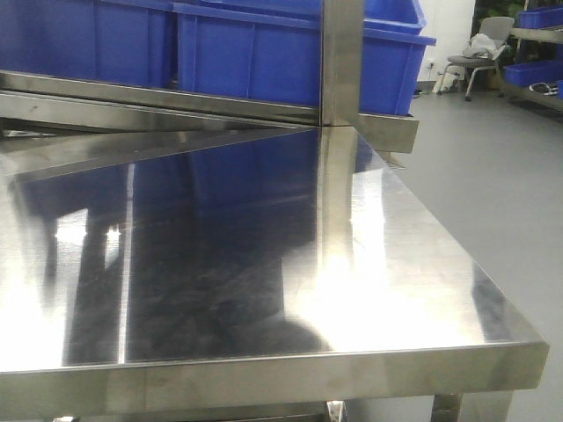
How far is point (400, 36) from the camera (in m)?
0.795
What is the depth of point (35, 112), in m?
0.738
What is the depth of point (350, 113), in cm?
76.1
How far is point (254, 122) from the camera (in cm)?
80.8
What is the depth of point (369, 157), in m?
0.915
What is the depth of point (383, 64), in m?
0.819
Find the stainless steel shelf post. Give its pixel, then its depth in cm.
(343, 21), 70.7 cm
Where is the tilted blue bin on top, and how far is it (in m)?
(412, 20), 0.832 m
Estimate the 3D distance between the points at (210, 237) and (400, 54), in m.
0.599
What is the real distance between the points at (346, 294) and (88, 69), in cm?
78.4
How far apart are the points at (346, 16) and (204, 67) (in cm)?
27.1
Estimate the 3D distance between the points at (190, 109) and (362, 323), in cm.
60.7
